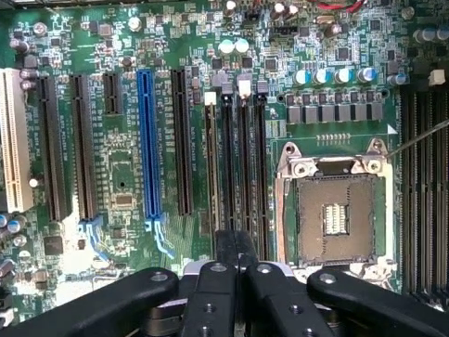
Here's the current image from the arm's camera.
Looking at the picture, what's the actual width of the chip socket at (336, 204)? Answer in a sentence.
Side to side, the width of the chip socket at (336, 204) is about 4.8 cm.
